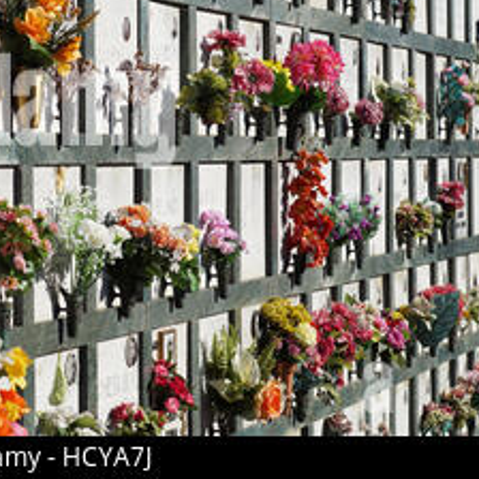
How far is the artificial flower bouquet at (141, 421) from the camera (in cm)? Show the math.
Edge pixels: (106, 419), (169, 421)
Actual span ≈ 34.5 cm
Apparent span = √((169 - 106)² + (421 - 419)²) = 63 px
Focal length ≈ 1330 px
Distance = focal length × actual span / apparent span = 1330 × 34.5 / 63 = 728.3 cm
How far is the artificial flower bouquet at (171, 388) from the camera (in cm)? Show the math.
Edge pixels: (170, 360), (170, 417)
Actual span ≈ 33.5 cm
Apparent span = 417 - 360 = 57 px
Distance = focal length × actual span / apparent span = 1330 × 33.5 / 57 = 781.7 cm
